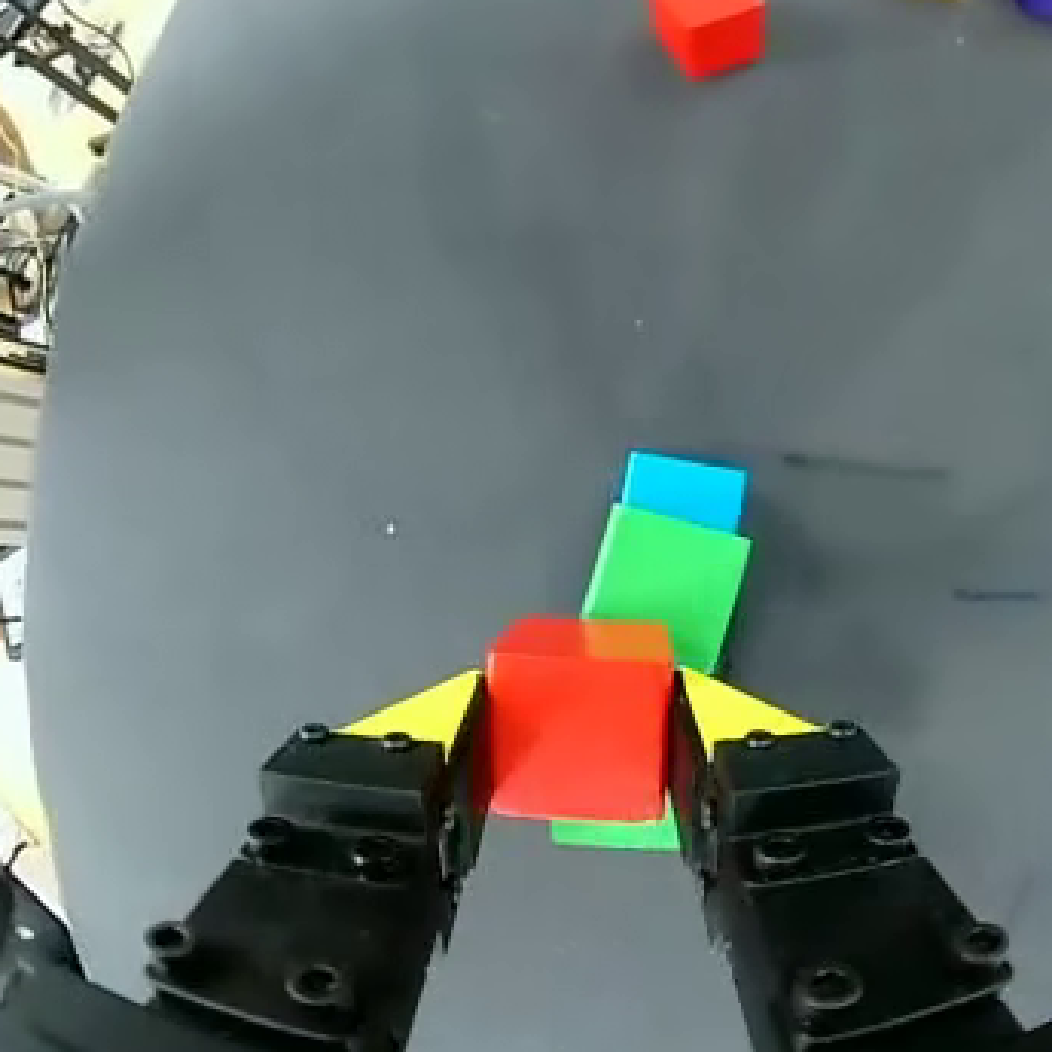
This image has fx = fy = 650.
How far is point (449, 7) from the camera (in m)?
0.22
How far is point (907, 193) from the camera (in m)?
0.19
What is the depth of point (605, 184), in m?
0.20
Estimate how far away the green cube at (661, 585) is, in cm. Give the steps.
Physical size ≈ 2.9 cm
Edge pixels: (597, 567), (732, 606)
Size in pixels = √((732 - 597)² + (606 - 567)²) = 141 px
Depth = focal length · physical size / size in pixels = 650 · 2.9 / 141 = 13.4 cm
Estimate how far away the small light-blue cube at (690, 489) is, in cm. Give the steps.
Physical size ≈ 3.0 cm
Edge pixels: (625, 473), (741, 502)
Size in pixels = √((741 - 625)² + (502 - 473)²) = 120 px
Depth = focal length · physical size / size in pixels = 650 · 3.0 / 120 = 16.2 cm
